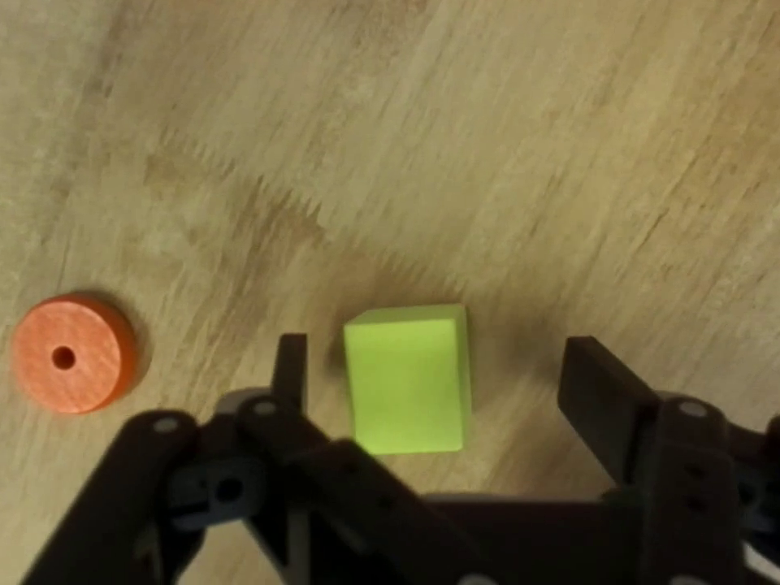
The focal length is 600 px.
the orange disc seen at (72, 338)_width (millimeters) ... 38
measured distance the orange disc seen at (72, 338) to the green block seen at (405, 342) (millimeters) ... 101
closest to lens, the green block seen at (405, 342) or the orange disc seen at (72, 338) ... green block
